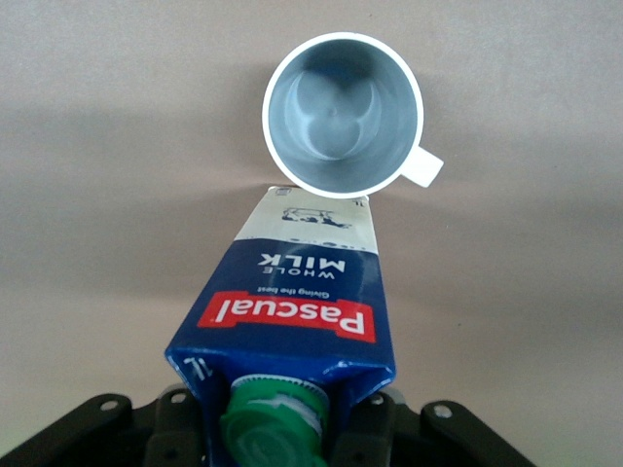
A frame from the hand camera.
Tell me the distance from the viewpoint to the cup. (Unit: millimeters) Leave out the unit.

272

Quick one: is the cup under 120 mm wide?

Yes

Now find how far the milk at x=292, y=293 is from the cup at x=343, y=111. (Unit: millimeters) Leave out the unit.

177

